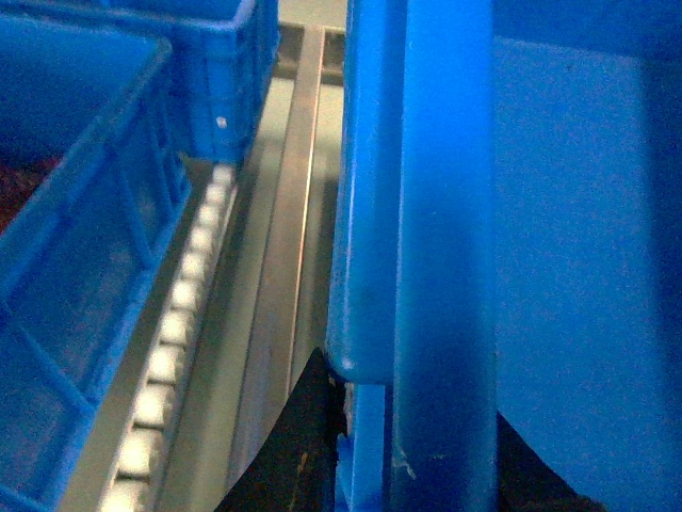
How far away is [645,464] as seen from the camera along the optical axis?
21.2 cm

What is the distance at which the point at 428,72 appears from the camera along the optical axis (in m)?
0.068

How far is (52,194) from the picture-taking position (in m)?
0.243

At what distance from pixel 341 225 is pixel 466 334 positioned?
0.030 meters

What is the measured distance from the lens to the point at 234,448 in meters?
0.301

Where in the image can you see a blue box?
[86,268]

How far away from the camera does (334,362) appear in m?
0.077

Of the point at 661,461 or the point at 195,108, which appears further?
the point at 195,108

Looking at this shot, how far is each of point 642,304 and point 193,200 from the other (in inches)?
17.57

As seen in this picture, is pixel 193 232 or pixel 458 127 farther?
pixel 193 232

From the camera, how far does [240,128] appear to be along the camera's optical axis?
19.18 inches

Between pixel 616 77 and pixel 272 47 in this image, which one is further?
pixel 272 47

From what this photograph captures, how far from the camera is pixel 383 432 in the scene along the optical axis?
6.4cm

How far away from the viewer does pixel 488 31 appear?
6.9 cm

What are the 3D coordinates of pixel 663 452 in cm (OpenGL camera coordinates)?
(15.7, -9.4, -21.5)

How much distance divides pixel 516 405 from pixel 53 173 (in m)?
0.286

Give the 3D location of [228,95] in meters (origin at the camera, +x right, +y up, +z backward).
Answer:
(-0.129, 0.179, -0.449)

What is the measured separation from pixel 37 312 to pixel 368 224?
0.254 meters
